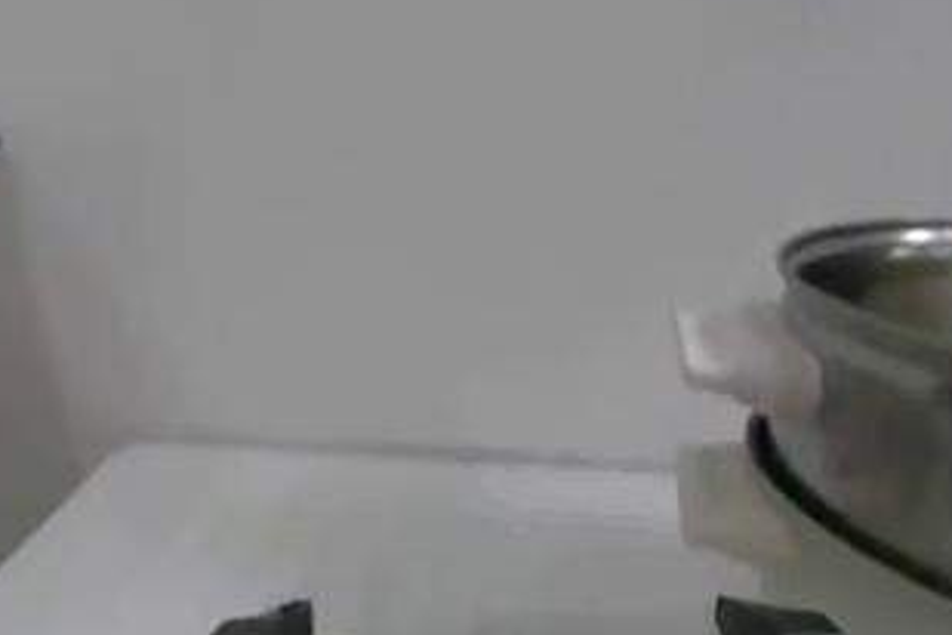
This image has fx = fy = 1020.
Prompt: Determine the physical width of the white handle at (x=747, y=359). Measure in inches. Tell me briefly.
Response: Just about 1.7 inches.

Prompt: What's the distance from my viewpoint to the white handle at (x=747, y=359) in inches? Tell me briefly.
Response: It's about 13.6 inches away.

